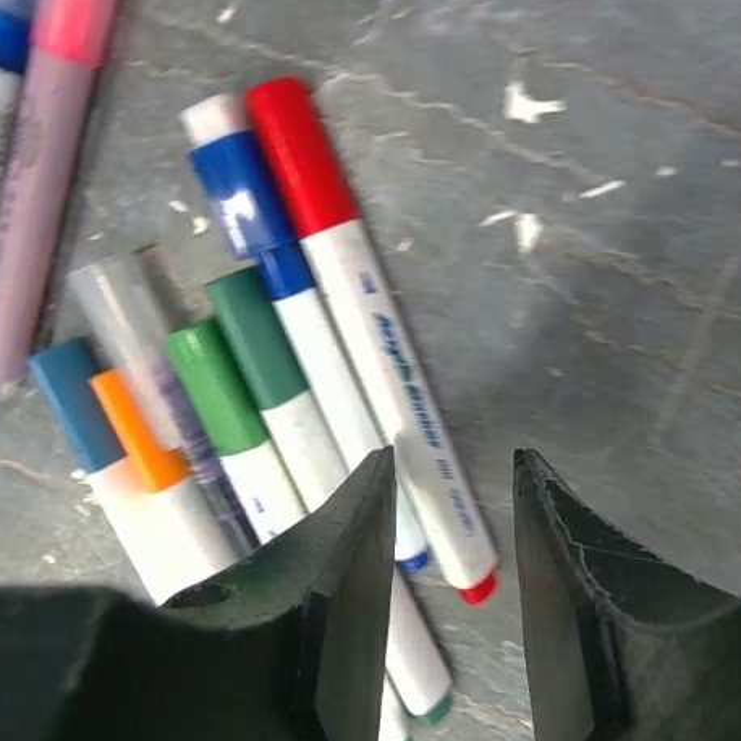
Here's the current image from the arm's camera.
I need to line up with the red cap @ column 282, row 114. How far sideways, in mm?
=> Left by 34 millimetres
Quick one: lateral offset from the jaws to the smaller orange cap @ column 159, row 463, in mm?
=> Left by 69 millimetres
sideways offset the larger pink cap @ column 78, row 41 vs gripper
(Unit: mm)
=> Left by 75 millimetres
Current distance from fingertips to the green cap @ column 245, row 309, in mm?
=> 56 millimetres
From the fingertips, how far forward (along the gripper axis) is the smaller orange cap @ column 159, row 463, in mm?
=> 7 millimetres
